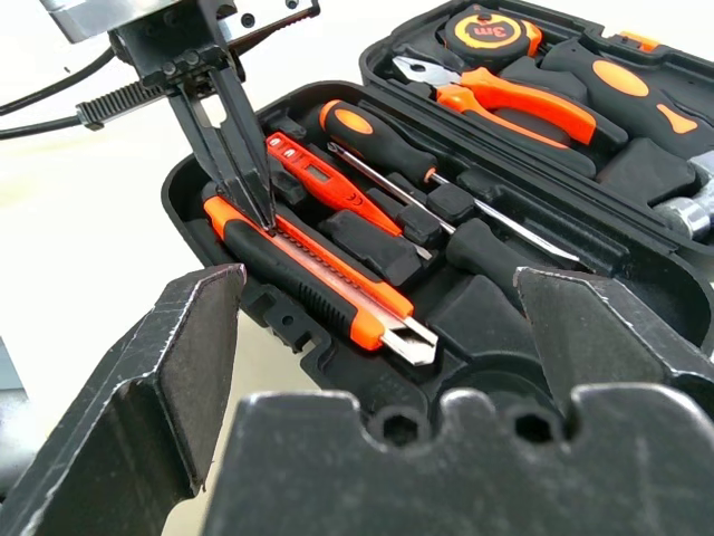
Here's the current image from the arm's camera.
Relative to the camera, the tape measure @ <491, 27> is deeper than the knife @ <318, 274> by 105 mm.
Relative to the camera, the surface at <353, 77> is deeper than the pen @ <318, 172> by 59 mm.
Relative to the camera, the surface at <433, 47> is deeper than the screwdriver @ <396, 151> by 58 mm.
